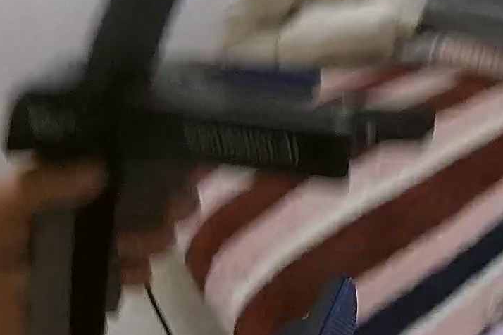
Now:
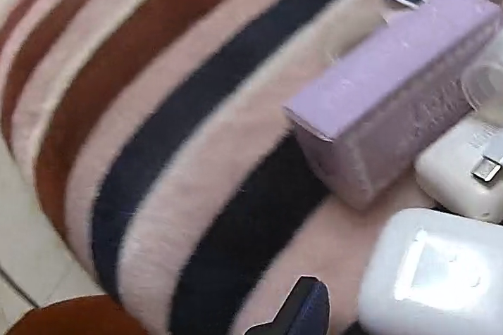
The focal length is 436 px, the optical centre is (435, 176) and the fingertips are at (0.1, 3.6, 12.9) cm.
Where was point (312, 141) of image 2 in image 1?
out of view
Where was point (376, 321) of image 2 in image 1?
out of view
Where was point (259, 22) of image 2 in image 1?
[439, 274]
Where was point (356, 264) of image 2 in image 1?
out of view
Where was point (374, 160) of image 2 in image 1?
out of view
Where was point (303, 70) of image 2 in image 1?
[473, 314]
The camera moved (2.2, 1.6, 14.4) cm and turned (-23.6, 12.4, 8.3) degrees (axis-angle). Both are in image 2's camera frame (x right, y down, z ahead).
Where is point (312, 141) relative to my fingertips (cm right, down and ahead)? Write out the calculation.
Match in image 1: out of view, so can't triangulate
Depth ~ 13.2 cm
Right of the camera = (x - centre x) * depth / focal length = (312 - 435) * 13.2 / 436 = -3.7 cm
Down from the camera = (y - centre y) * depth / focal length = (141 - 176) * 13.2 / 436 = -1.1 cm
Offset = (right, down, depth) - fingertips = (-3.7, -1.1, 13.2) - (0.1, 3.6, 12.9) = (-3.8, -4.7, 0.3) cm
Between the fingers? no
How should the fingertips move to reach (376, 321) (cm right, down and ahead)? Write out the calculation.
Match in image 1: out of view, so can't triangulate
Depth ~ 11.9 cm
Right of the camera ~ -1.7 cm
Down from the camera ~ 4.1 cm
Offset = (right, down, depth) - fingertips = (-1.7, 4.1, 11.9) - (0.1, 3.6, 12.9) = (-1.8, 0.5, -1.0) cm
Between the fingers? yes
